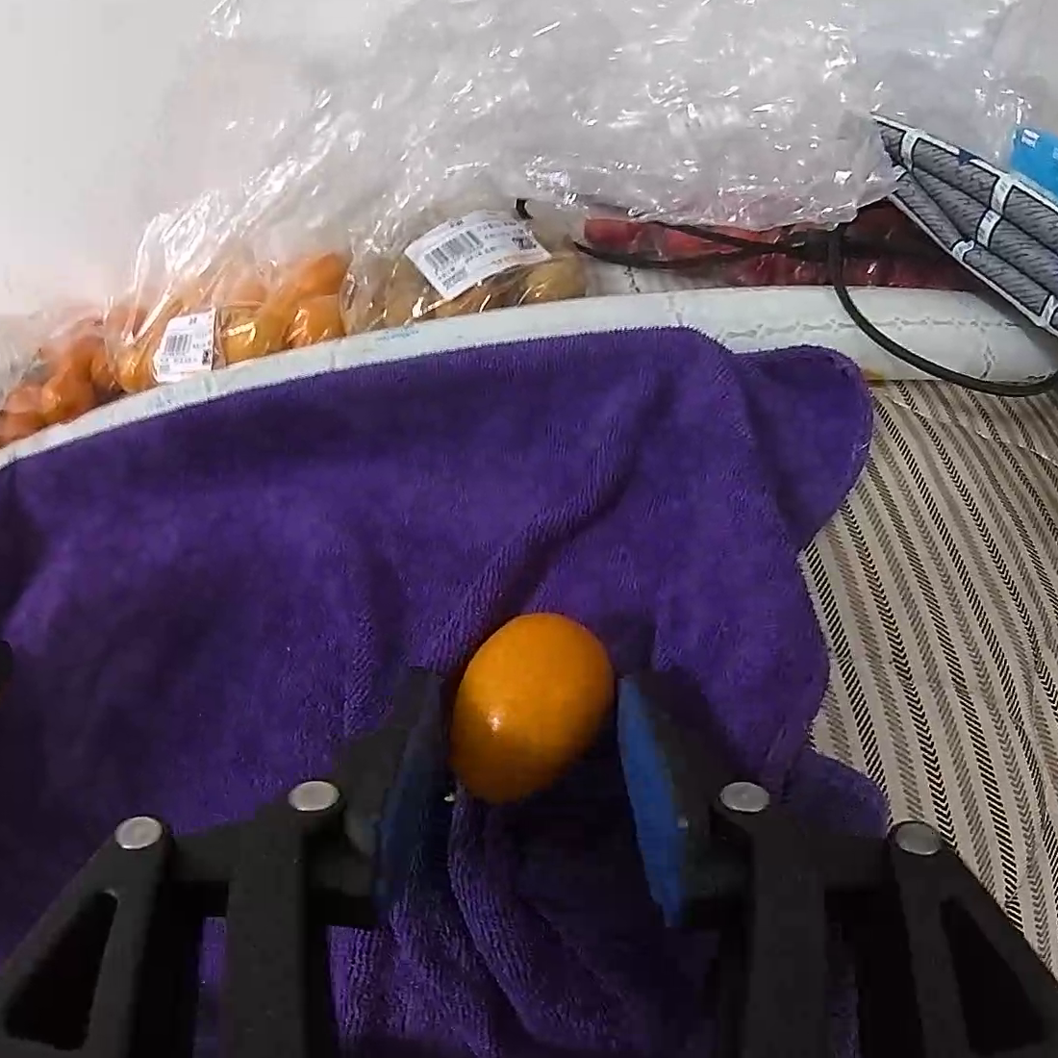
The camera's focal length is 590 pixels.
From the image, the width of the dimpled mandarin at column 535, row 693 is estimated at 41 millimeters.
In this image, the depth of the purple towel at column 214, row 585 is roughly 182 millimeters.
As far as I can tell, the dimpled mandarin at column 535, row 693 is 112 millimeters from the camera.
